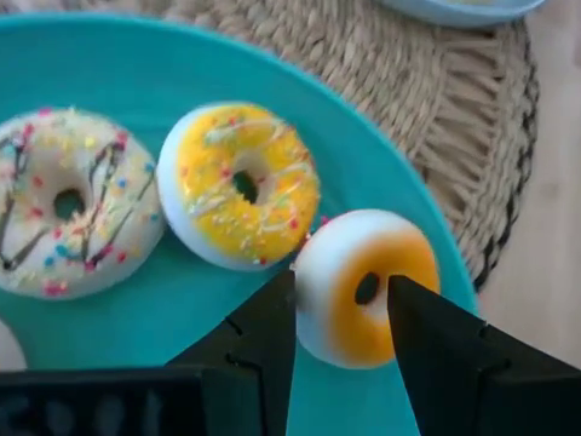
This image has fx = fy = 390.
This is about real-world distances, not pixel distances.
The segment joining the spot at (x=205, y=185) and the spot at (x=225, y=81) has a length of five centimetres.
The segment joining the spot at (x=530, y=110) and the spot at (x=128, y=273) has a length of twenty-one centimetres.
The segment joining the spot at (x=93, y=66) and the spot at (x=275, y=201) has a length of seven centimetres.
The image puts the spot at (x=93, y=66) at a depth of thirteen centimetres.
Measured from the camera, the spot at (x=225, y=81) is fourteen centimetres away.
